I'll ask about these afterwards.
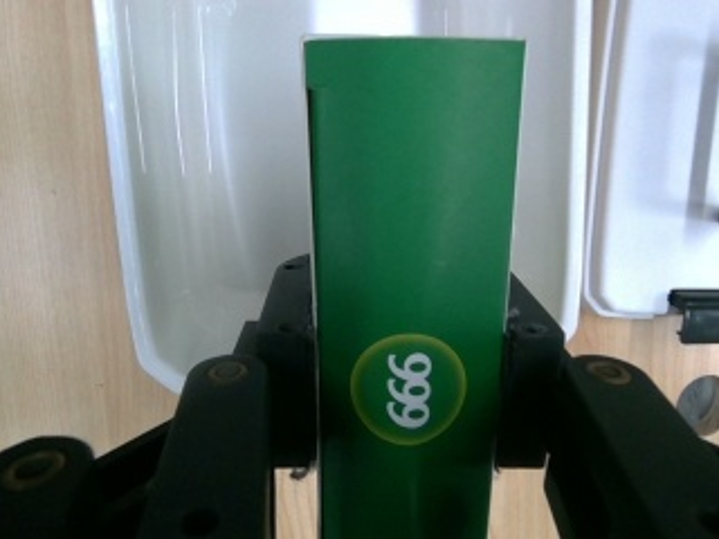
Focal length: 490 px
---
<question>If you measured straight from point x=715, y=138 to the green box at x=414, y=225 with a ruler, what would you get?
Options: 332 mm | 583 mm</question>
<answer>332 mm</answer>
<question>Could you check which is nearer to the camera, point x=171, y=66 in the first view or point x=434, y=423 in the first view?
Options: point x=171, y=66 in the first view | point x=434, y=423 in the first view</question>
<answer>point x=434, y=423 in the first view</answer>
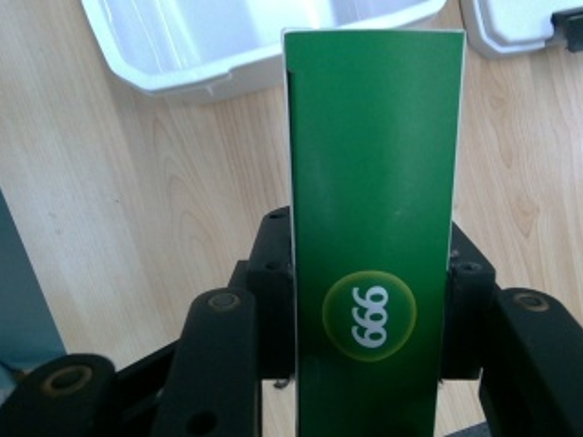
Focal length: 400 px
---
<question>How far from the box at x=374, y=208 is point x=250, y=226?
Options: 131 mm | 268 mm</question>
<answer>268 mm</answer>
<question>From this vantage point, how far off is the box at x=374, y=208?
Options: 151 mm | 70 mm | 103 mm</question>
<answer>70 mm</answer>
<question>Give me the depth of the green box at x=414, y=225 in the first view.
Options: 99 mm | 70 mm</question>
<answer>70 mm</answer>
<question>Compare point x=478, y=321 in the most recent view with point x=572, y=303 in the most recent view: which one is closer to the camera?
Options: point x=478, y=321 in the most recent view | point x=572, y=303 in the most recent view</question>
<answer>point x=478, y=321 in the most recent view</answer>
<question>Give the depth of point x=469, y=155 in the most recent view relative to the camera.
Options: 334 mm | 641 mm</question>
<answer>334 mm</answer>
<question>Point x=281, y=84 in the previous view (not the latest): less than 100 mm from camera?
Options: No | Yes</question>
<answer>No</answer>
